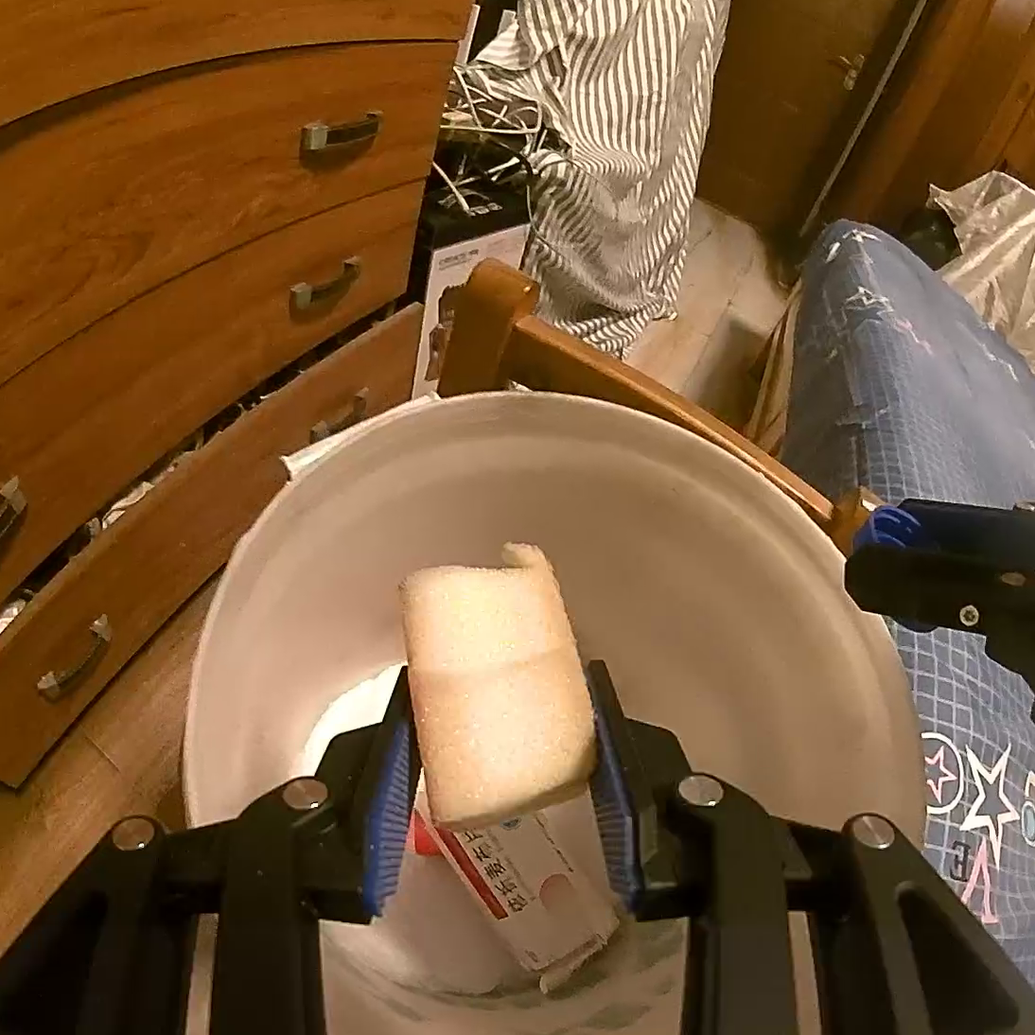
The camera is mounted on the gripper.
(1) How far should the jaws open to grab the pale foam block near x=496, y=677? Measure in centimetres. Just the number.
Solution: 3.3
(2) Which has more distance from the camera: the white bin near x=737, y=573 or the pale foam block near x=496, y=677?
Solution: white bin
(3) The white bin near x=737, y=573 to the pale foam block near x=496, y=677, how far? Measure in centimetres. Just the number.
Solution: 15.6
